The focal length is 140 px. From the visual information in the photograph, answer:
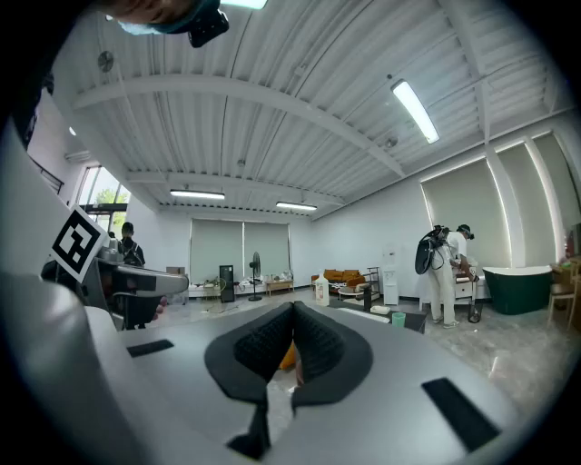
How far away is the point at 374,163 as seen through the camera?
8.511ft

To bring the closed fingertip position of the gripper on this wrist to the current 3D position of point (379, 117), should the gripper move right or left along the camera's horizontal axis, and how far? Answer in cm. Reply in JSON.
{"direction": "right", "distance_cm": 130.4}

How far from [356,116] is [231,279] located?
488.8 cm

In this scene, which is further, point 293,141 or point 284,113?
point 293,141

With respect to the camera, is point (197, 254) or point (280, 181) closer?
point (280, 181)

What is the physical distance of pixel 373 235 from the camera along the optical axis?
144.28 inches

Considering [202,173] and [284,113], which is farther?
[202,173]

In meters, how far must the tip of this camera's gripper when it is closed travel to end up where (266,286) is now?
5.187

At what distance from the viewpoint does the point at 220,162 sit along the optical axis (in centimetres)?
238.3

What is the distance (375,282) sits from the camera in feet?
10.935

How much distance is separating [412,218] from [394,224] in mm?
502

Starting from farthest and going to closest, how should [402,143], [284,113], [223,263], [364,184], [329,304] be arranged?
[223,263] > [364,184] > [402,143] > [284,113] > [329,304]

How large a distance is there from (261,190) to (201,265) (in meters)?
3.388

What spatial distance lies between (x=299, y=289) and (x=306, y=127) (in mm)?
5306

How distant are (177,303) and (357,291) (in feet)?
15.878

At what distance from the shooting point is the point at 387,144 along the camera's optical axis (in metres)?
1.599

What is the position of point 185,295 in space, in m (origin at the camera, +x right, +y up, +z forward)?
(-3.351, -1.884, 3.434)

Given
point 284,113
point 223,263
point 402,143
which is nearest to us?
point 284,113

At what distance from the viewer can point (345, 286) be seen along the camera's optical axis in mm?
3576

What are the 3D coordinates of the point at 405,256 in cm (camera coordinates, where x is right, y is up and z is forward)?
(274.1, -52.6, 281.0)

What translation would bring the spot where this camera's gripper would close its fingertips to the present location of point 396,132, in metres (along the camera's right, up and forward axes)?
(1.466, 1.516, 1.299)

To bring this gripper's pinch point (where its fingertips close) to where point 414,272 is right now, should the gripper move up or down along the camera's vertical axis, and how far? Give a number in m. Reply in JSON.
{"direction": "down", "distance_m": 0.817}

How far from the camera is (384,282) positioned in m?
2.780

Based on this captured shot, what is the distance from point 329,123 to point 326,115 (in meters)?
0.121

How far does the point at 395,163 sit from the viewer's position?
2399mm

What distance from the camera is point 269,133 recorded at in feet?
6.079

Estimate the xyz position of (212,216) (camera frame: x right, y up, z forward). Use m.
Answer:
(-2.914, 0.670, 4.546)
